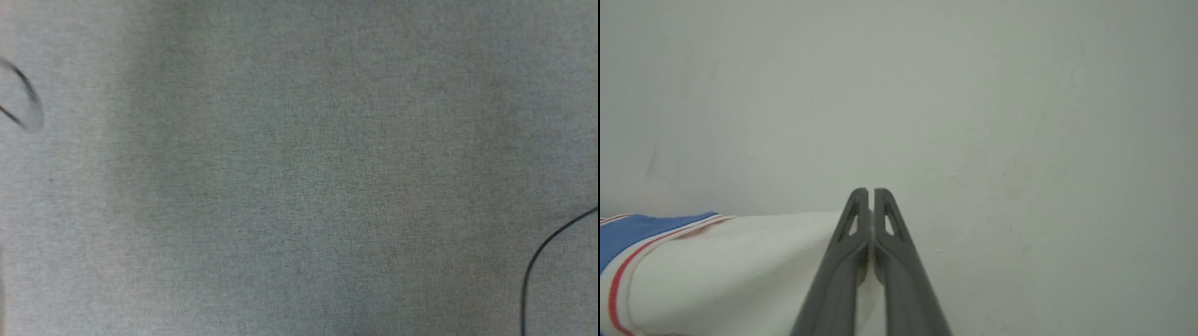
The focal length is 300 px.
1. Out of the point at x=946, y=287 and the point at x=1078, y=73, which is closer in? Answer in a sentence.
In the comparison between the point at x=946, y=287 and the point at x=1078, y=73, the closer to the camera is the point at x=1078, y=73.
2. i need the depth for the point at x=1070, y=216
(in m) Answer in a sentence.
The point at x=1070, y=216 has a depth from the camera of 0.210 metres.
3. what depth is the point at x=1109, y=140 at
(in m) Answer in a sentence.
From where the picture was taken, the point at x=1109, y=140 is about 0.191 metres away.
